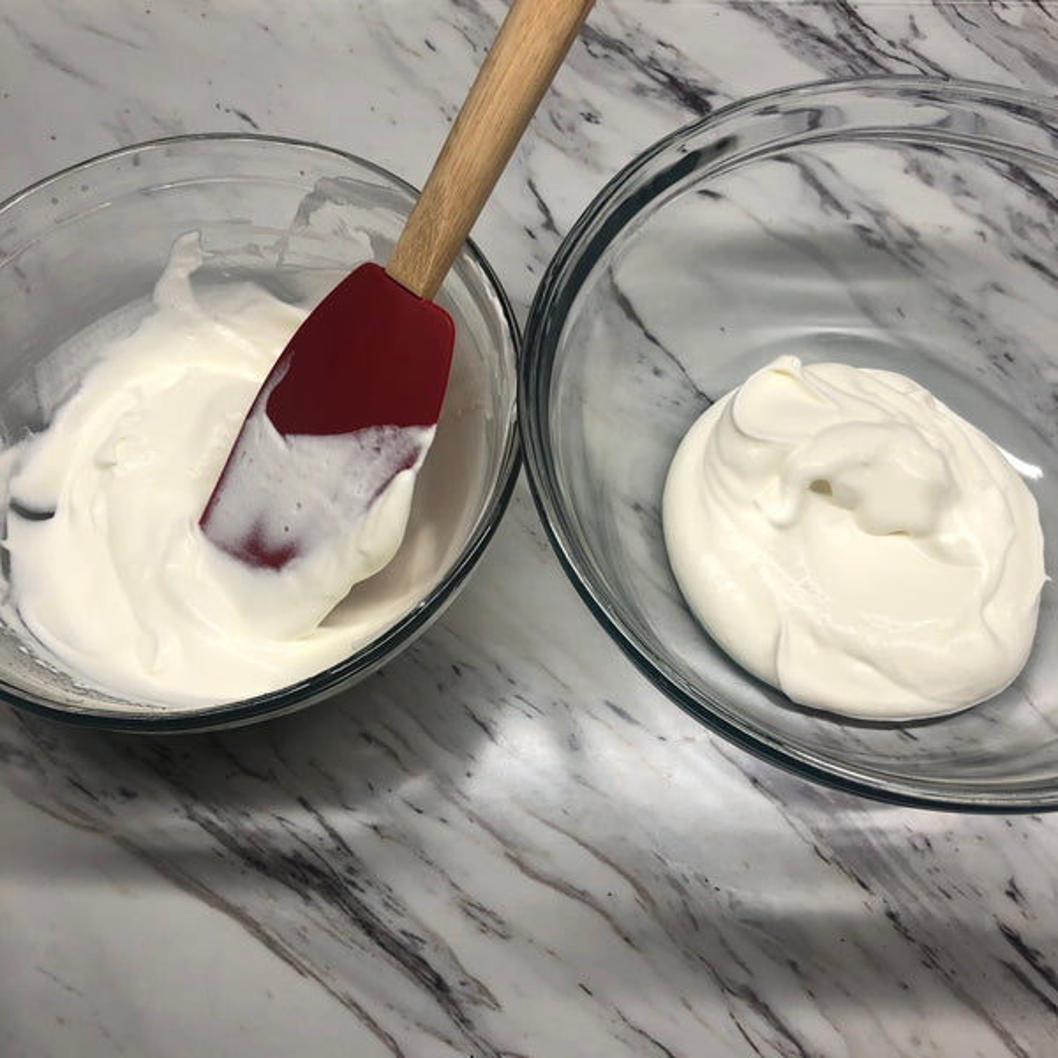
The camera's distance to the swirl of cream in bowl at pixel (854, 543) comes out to 0.448 m.
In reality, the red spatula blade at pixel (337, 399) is 0.049 m wide.
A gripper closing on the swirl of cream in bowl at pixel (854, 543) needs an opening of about 0.120 m.
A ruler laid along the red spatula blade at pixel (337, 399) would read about 0.091 m.
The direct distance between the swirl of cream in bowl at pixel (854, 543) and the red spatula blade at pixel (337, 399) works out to 0.158 m.
